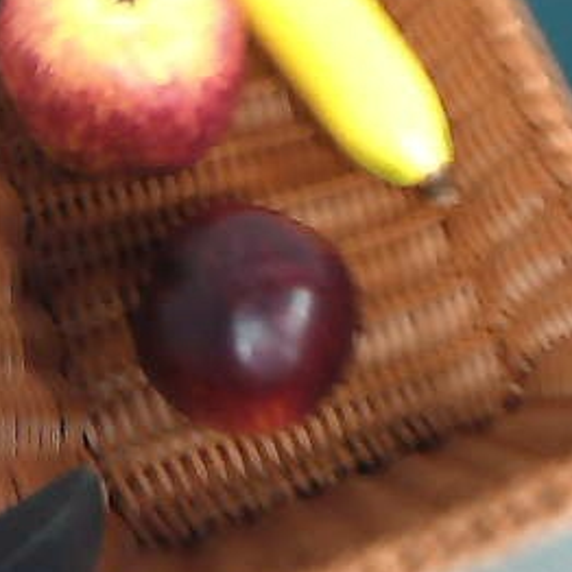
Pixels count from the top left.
Does the dark maroon plum have a width larger than 30 mm? Return a boolean.
Answer: True
camera to the dark maroon plum distance pls
Report lengths in millimetres.
Answer: 247
how far away is the dark maroon plum at (x=243, y=322) from the brown wicker basket at (x=520, y=387)
Report lengths in millimetres.
Answer: 109
